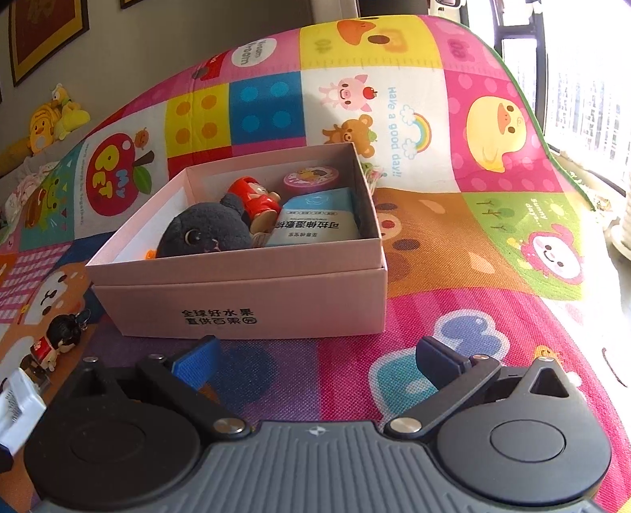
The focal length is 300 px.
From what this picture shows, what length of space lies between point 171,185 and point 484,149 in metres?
0.420

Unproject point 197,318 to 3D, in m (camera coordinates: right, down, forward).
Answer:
(-0.074, 0.039, 0.176)

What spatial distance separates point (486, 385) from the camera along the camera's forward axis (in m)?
0.068

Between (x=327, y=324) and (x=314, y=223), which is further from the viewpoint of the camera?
(x=314, y=223)

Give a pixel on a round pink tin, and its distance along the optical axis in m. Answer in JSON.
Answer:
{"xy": [311, 178], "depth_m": 0.288}

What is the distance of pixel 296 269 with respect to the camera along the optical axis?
0.153 m

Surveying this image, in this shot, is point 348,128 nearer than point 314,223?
No

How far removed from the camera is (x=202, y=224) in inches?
6.62

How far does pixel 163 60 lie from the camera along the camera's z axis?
0.961 metres

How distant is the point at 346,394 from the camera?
0.151m

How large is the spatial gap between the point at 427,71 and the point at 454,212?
20.7 centimetres

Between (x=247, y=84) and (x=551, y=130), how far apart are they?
8.569 ft

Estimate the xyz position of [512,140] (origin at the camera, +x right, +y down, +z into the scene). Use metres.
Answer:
(0.304, -0.183, 0.366)

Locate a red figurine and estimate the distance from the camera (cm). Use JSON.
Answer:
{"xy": [255, 200], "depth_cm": 26.3}

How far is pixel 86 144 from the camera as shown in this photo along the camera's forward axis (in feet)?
1.271

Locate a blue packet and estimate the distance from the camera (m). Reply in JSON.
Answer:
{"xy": [317, 220], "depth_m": 0.214}

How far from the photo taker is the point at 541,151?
1.202 ft

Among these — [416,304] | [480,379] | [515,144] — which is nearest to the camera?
[480,379]

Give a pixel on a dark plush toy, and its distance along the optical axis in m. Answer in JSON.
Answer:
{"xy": [204, 236], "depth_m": 0.166}

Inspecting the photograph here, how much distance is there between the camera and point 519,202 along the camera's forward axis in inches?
13.50

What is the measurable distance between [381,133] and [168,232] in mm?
307
